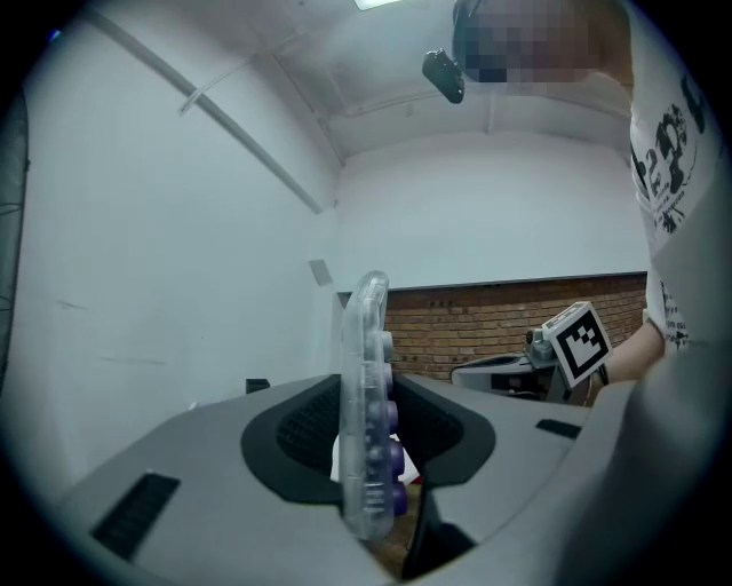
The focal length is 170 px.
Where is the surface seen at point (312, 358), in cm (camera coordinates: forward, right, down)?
(141.3, -47.1, 58.2)

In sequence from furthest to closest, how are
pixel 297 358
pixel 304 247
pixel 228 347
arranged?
pixel 304 247 → pixel 297 358 → pixel 228 347

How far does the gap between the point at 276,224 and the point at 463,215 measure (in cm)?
154.1

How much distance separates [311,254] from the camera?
1484 millimetres

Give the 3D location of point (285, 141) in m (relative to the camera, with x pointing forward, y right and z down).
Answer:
(1.077, -0.673, -1.245)

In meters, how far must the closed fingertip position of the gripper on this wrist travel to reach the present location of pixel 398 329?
1.42

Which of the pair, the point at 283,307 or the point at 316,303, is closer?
the point at 283,307

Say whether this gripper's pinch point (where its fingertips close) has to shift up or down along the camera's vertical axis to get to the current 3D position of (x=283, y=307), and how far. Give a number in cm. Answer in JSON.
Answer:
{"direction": "down", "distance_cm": 5.7}

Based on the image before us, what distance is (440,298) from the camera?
4.628 feet

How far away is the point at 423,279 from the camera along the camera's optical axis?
1.34m

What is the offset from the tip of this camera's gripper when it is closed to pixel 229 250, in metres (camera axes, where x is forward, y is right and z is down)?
(0.699, -0.782, -0.290)

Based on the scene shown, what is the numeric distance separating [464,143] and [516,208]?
3.428 ft

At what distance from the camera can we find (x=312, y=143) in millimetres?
1410

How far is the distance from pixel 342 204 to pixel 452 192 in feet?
3.78

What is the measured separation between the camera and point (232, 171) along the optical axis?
773mm

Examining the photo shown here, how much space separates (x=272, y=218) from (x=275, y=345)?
35.43 inches

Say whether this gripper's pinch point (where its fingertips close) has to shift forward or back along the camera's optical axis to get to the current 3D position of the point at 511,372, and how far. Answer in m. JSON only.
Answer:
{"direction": "forward", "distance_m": 0.045}

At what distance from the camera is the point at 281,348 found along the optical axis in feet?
3.66

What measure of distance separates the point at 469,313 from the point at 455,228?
28.63 inches

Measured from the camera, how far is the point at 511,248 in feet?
3.78

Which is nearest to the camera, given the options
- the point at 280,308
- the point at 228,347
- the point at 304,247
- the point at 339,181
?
the point at 228,347

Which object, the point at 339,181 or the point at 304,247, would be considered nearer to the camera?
the point at 304,247

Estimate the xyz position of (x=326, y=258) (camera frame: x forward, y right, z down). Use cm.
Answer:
(146.8, -35.3, -29.6)

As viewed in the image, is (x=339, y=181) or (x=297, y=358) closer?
(x=297, y=358)

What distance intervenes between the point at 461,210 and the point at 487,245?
40.3cm

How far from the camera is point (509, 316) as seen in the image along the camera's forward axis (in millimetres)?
1175

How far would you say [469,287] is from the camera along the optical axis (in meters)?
1.34
